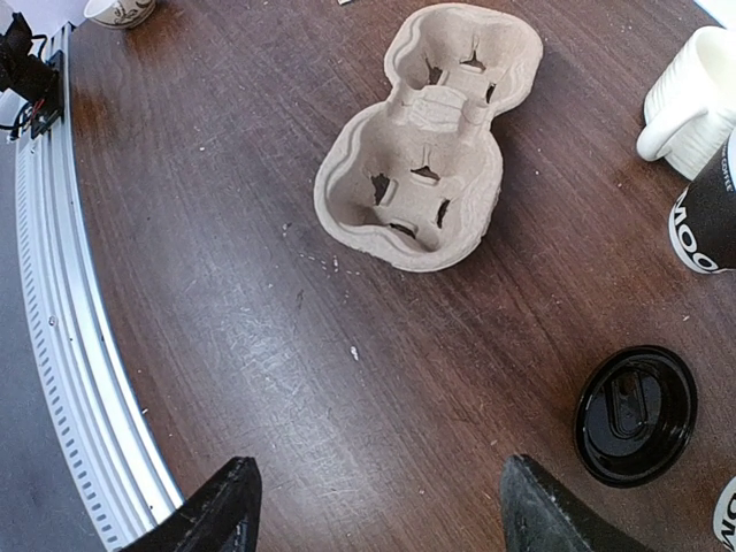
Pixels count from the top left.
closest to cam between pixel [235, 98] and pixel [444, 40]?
pixel [444, 40]
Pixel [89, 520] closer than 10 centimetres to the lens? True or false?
false
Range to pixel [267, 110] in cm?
30.7 centimetres
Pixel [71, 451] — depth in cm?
26.8 centimetres
